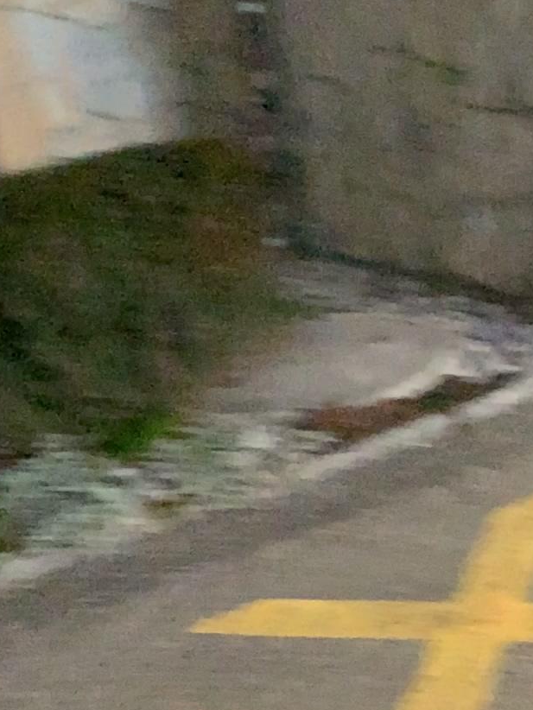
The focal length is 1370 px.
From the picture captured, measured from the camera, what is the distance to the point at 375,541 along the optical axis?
3256 mm

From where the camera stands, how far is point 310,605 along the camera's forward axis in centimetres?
277

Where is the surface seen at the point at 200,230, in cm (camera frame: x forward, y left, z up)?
(455, 22, 41)

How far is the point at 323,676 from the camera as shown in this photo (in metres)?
2.73

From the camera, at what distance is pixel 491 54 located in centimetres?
401

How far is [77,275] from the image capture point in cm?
440

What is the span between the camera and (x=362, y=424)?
3849mm

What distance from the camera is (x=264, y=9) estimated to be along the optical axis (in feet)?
16.5

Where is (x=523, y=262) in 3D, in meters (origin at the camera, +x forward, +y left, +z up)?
(4.25, -0.80, 0.29)

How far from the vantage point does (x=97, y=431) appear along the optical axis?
3993 millimetres

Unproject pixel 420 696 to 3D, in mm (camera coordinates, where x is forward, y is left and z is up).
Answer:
(2386, -270, -599)

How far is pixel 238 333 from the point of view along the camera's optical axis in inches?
170
